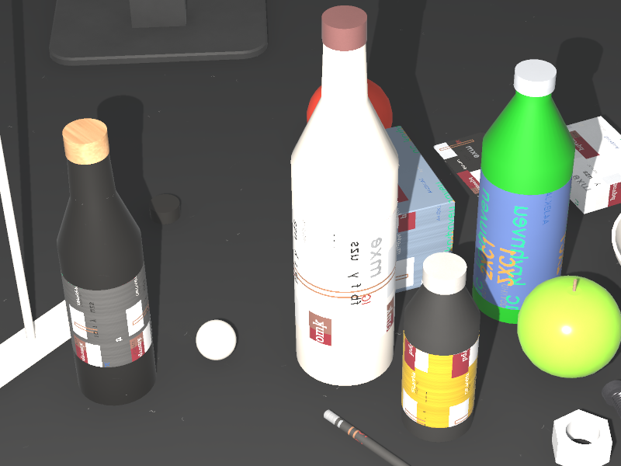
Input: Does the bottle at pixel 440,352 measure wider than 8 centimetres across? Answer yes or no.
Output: No
